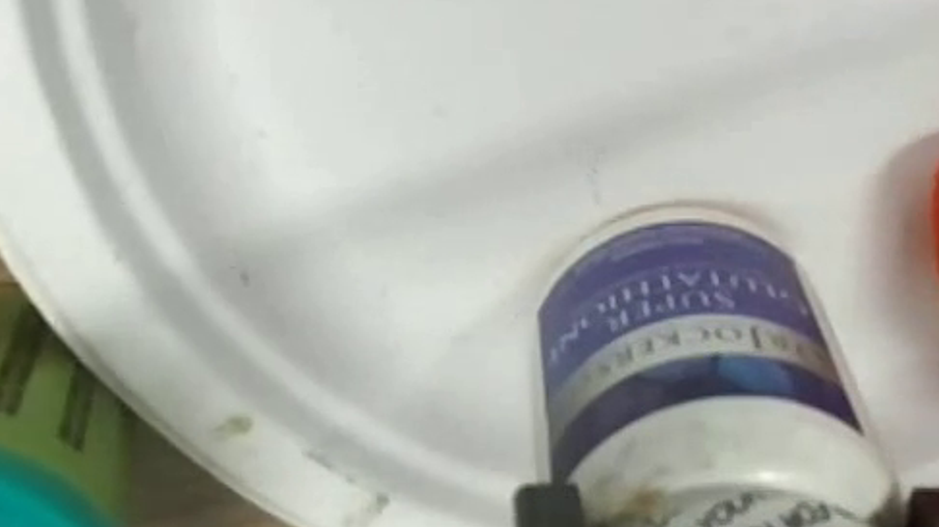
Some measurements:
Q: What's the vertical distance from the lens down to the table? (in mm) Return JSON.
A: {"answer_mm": 196}
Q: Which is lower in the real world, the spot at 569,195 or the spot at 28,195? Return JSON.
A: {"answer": "spot at 569,195"}
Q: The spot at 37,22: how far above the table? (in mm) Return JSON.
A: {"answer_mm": 20}
